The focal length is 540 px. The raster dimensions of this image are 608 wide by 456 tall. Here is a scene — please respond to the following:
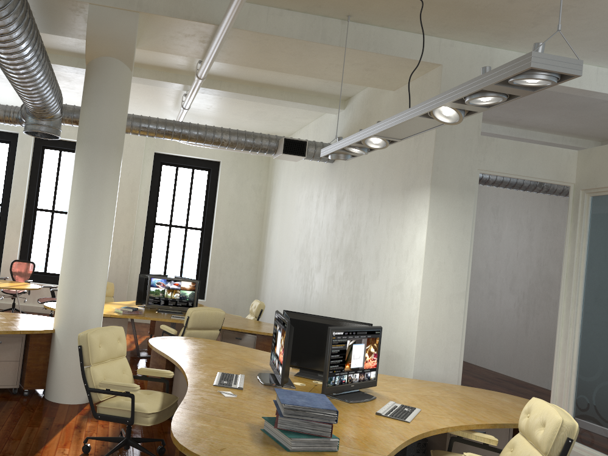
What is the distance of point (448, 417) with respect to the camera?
168 inches

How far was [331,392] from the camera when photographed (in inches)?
165

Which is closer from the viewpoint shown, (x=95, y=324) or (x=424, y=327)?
(x=95, y=324)

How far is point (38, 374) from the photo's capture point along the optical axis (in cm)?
533

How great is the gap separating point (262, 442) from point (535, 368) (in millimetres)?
9545

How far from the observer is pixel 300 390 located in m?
4.36

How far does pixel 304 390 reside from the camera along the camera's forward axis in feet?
14.4

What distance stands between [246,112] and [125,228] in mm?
3879

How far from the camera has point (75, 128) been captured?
11.5 m

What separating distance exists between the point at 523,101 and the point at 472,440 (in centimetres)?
556

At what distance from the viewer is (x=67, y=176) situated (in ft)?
57.5

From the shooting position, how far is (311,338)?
4960 mm

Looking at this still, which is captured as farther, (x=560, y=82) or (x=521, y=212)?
(x=521, y=212)

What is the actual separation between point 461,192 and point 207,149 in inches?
288

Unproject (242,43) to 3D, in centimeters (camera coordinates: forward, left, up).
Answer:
(610, 69, 209)

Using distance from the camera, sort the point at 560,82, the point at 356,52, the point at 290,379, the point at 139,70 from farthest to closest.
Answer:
the point at 139,70 → the point at 356,52 → the point at 290,379 → the point at 560,82

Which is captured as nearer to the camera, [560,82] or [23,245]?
[560,82]

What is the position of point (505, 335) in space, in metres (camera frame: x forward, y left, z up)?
(12.09, -4.01, -2.20)

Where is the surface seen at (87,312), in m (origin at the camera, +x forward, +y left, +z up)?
(5.37, 2.26, -0.89)

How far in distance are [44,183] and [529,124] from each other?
14.3m

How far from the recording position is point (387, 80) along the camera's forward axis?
707 centimetres

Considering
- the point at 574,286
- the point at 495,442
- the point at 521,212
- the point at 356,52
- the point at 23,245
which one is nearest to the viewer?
the point at 495,442

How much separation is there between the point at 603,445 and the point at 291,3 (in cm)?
563
